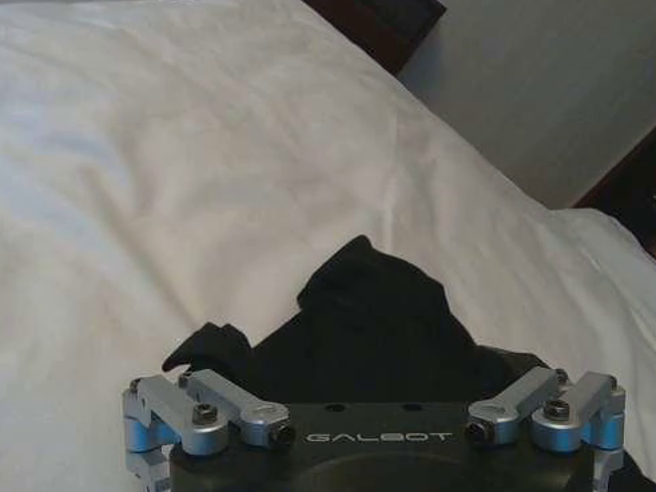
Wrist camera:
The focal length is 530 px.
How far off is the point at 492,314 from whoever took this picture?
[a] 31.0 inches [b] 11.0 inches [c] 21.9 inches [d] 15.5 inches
[c]
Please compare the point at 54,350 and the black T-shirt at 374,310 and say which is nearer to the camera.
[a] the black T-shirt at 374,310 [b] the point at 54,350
[b]
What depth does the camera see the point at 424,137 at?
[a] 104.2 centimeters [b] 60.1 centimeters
[a]
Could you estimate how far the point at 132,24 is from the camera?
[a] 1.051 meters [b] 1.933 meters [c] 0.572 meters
[c]
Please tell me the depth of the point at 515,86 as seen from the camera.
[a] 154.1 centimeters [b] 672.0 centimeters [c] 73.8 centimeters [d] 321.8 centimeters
[d]
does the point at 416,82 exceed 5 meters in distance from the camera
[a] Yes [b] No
[b]
